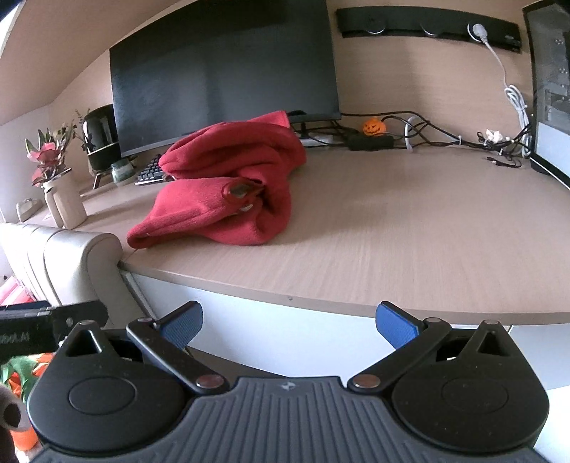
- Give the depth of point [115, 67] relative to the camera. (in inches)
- approximately 24.1 in
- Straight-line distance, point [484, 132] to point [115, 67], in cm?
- approximately 110.5 cm
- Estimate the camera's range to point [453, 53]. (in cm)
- approximately 45.4 cm
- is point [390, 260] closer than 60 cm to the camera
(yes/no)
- yes
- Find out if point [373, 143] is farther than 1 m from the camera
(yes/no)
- no
